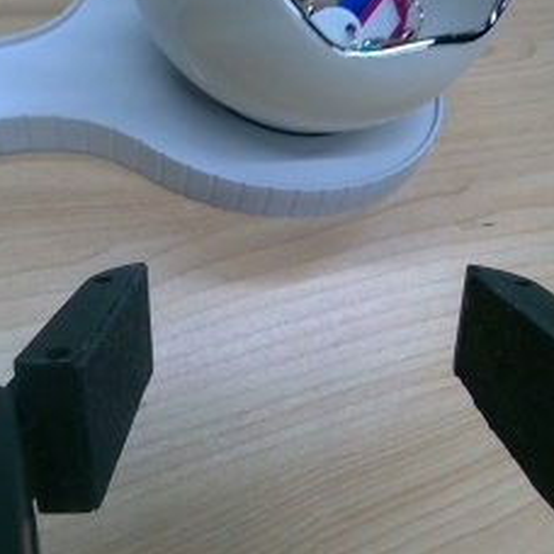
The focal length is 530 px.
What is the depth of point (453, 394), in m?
0.175
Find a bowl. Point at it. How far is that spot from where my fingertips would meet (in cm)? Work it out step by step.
Where the fingertips would meet: at (300, 307), depth ≈ 11.4 cm
Bowl: at (312, 64), depth ≈ 15.0 cm
Forward = object depth − fingertip depth = 15.0 − 11.4 = 3.6 cm
Right of the fingertips ≈ 0.7 cm
Down from the fingertips ≈ -6.7 cm
Total distance = √(forward² + right² + down²) = √(3.6² + 0.7² + (-6.7)²) = 7.6 cm
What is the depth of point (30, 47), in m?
0.206
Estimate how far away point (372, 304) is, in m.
0.188
